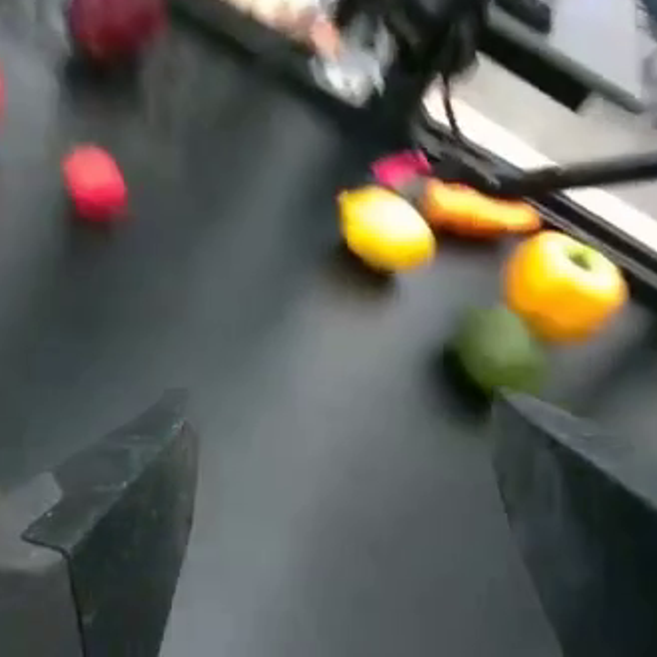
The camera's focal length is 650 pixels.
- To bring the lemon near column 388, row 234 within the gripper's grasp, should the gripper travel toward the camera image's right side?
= yes
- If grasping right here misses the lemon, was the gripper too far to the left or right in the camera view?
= left
